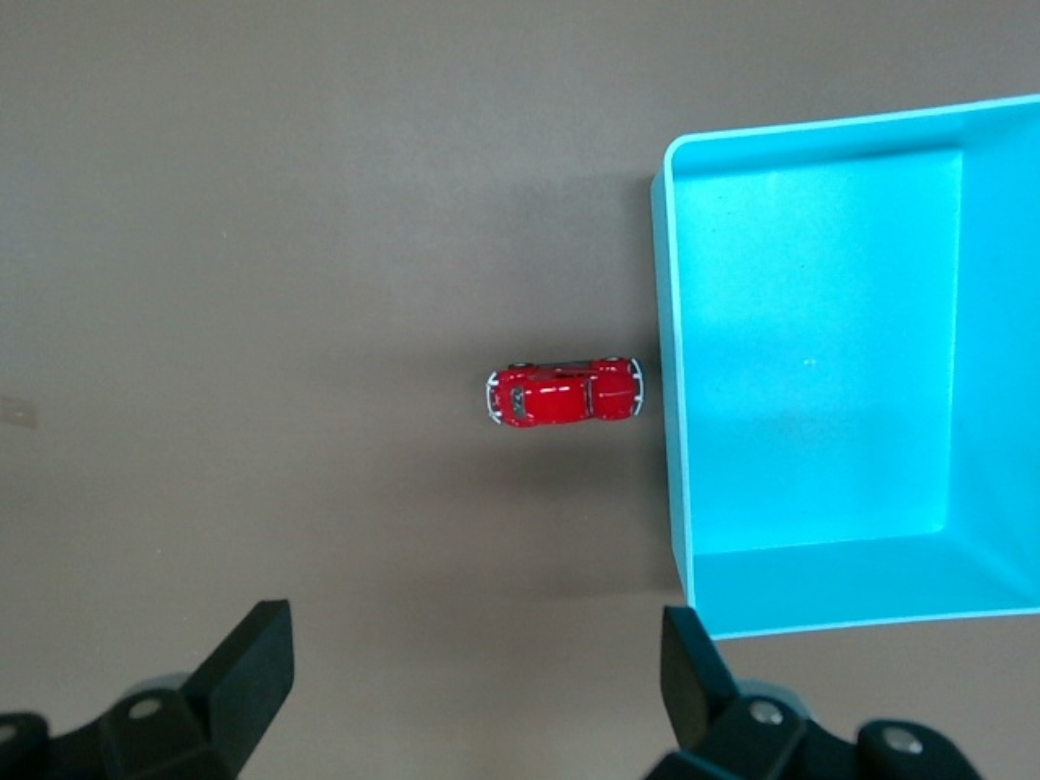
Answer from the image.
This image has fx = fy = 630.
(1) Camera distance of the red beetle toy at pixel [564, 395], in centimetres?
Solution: 44.0 centimetres
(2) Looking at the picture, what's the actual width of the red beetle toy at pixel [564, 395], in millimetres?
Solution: 44 millimetres
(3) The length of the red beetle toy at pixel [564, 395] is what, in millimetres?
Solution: 113 millimetres
